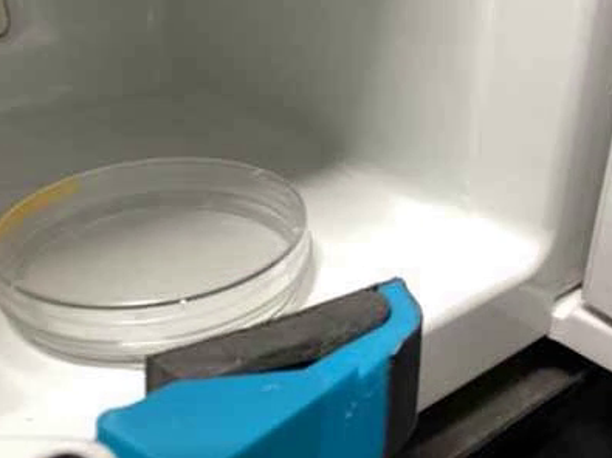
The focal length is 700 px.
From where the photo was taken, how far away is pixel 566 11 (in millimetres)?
186

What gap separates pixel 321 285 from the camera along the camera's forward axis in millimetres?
213

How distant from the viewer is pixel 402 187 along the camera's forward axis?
0.26 metres

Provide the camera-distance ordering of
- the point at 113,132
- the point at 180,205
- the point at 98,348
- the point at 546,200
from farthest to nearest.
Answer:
the point at 113,132
the point at 180,205
the point at 546,200
the point at 98,348

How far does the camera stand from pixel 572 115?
197mm

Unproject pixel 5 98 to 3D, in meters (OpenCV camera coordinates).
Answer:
(-0.157, -0.069, 0.362)

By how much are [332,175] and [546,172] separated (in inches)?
3.73

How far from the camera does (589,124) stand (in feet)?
0.65

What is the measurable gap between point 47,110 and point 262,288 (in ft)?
0.74

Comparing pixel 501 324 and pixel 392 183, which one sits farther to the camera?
pixel 392 183

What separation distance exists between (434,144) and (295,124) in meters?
0.09

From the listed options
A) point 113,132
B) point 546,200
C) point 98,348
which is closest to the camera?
point 98,348

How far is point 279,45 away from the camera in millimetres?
308

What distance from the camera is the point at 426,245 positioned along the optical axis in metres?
0.23

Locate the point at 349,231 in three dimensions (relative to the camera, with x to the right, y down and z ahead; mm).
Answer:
(15, 1, 243)

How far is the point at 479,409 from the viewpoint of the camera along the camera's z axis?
0.23 m

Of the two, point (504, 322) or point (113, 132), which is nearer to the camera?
point (504, 322)

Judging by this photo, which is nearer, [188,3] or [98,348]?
[98,348]

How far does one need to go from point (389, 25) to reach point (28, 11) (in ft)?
0.68

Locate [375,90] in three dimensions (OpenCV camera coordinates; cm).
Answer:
(2.6, -5.2, 26.2)

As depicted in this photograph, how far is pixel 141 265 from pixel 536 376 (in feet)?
0.45

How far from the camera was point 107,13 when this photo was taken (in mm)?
374

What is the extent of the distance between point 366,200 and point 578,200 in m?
0.08
